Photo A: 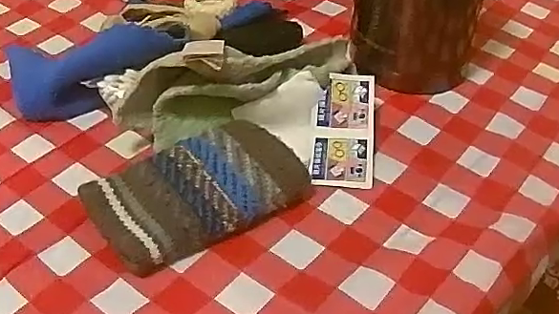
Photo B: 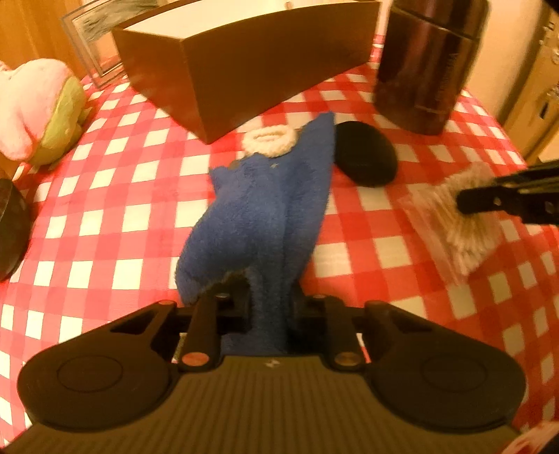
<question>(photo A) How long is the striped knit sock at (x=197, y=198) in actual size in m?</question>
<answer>Around 0.146m.</answer>
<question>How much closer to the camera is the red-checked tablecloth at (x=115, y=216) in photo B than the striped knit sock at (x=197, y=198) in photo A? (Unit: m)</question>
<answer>0.259m.</answer>
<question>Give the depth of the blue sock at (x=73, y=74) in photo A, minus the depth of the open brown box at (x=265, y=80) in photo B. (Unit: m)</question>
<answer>0.303m.</answer>
